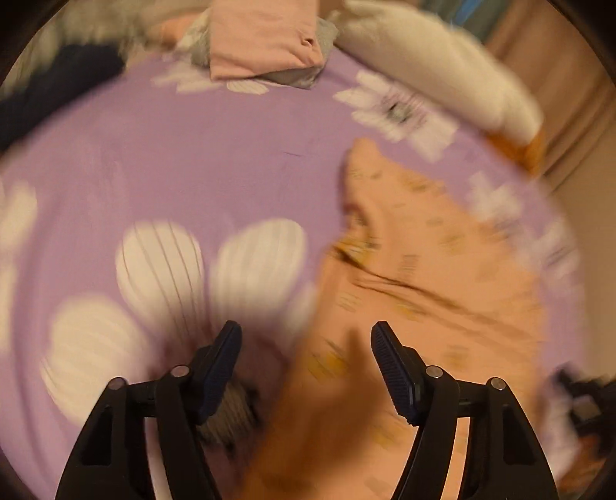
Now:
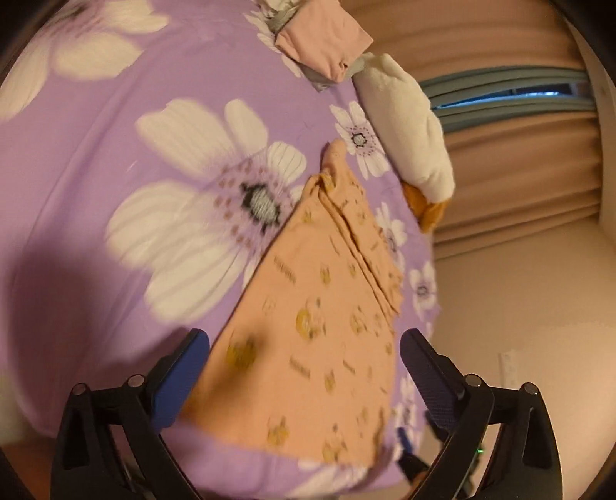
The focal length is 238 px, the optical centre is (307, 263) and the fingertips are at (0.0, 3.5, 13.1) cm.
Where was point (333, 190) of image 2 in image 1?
[373, 255]
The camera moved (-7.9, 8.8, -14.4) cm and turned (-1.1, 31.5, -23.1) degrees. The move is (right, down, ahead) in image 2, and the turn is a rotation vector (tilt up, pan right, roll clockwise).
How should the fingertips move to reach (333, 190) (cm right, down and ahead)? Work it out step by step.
Same point in image 1: (373, 255)
Lens distortion: small
Corrected for the turn = (373, 255) rotated by (1.1, -31.5, 23.1) degrees = (241, 250)
Shift in x = 241 - 333 = -92 px
Pixels from centre = 241 - 307 = -66 px
Depth = (focal length * move right - pixels from centre * move ahead) / shift = (238 * (-7.9) - (-66) * (-14.4)) / (-92) = (-1880.2 - 950.4) / (-92) = -2830.6 / (-92) = 30.8 cm
Right of the camera: about 3.5 cm
Down from the camera: about -9.9 cm
From the fingertips = (right, down, depth) - fingertips = (3.5, -9.9, 30.8) - (0.0, 3.5, 13.1) = (3.5, -13.4, 17.7) cm
Would closing now pinch that exact spot? no
